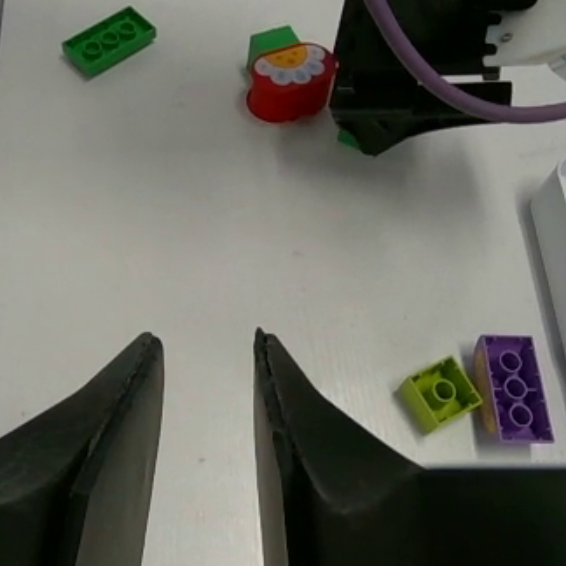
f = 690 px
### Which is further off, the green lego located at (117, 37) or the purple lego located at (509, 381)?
the green lego

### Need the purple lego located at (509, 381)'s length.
6.3 cm

